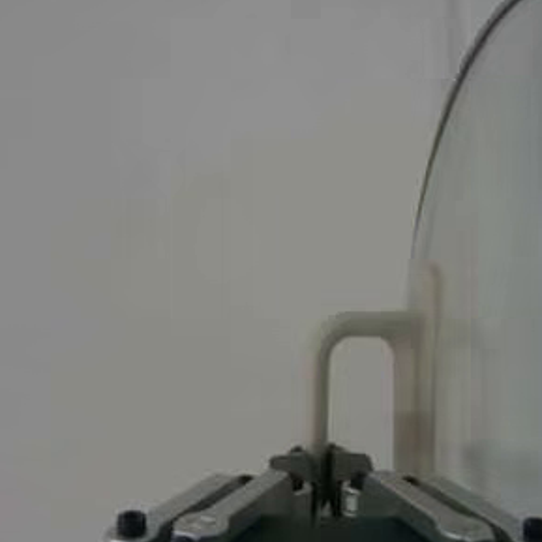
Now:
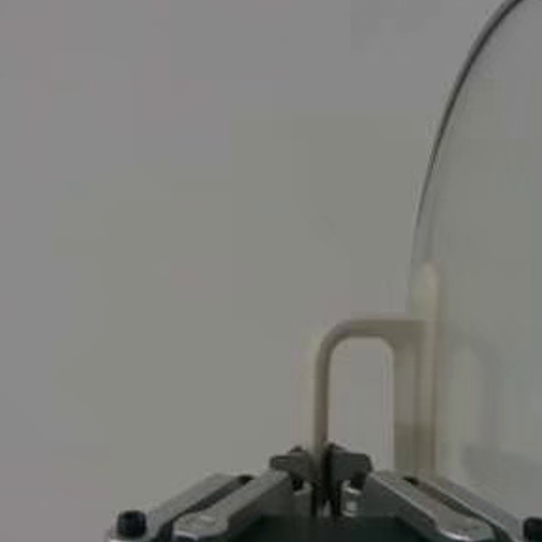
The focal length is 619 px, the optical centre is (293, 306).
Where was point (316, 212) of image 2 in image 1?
[28, 56]
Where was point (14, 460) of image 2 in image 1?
out of view
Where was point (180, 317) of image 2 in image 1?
out of view
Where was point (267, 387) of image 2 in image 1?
[7, 265]
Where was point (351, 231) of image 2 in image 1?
[72, 70]
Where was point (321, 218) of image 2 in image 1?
[36, 61]
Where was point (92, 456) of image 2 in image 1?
out of view
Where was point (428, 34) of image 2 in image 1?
out of view
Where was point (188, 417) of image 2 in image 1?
out of view
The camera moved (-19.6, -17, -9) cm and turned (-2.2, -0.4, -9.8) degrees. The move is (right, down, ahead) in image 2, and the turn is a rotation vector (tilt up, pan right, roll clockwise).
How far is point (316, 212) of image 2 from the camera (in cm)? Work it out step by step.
Match in image 1: (28, 56)
Lens distortion: small
Corrected for the turn = (28, 56) rotated by (2.2, 0.4, 9.8) degrees = (78, -13)
Shift in x = 78 - 316 = -238 px
Pixels from centre = 78 - 293 = -215 px
Depth = (focal length * move right - pixels from centre * move ahead) / shift = (619 * (-19.6) - (-215) * (-9)) / (-238) = (-12132.4 - 1935) / (-238) = -14067.4 / (-238) = 59.1 cm
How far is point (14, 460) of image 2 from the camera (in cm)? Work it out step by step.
Match in image 1: out of view, so can't triangulate
Depth ~ 60.1 cm
